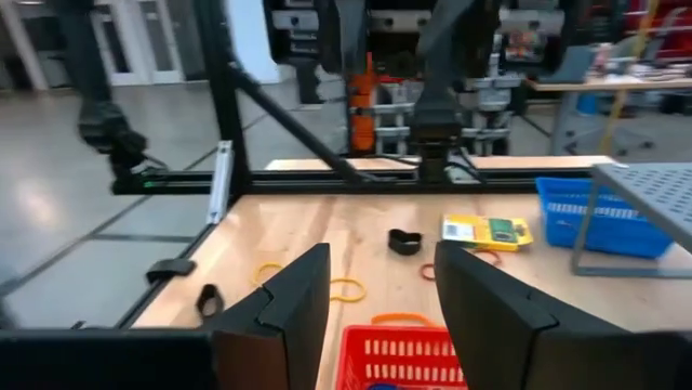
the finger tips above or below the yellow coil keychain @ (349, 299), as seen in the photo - above
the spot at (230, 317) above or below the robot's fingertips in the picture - below
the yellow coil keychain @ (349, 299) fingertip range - 12.2 inches
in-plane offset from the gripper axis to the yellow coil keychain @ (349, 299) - left by 0.3 inches, down by 7.7 inches
